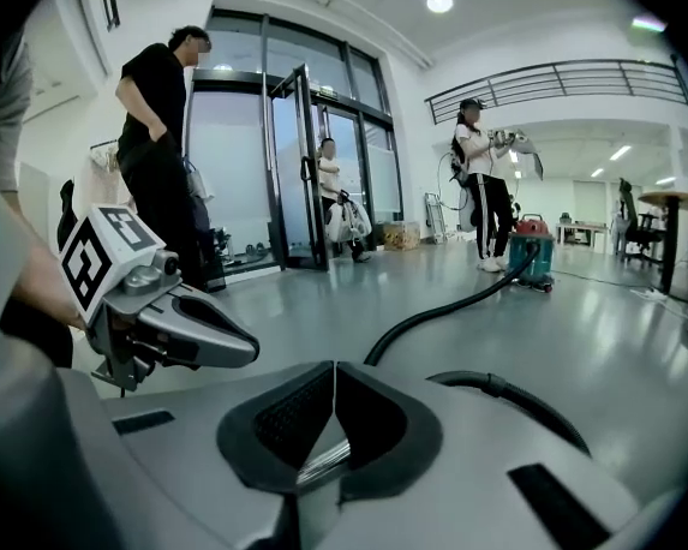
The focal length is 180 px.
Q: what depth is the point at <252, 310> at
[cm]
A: 107.0
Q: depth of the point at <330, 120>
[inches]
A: 92.1
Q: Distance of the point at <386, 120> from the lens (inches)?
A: 116.7
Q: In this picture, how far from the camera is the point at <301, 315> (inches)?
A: 38.0
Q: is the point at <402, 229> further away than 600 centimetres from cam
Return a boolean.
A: False
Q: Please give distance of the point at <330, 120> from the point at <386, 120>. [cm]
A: 139.8
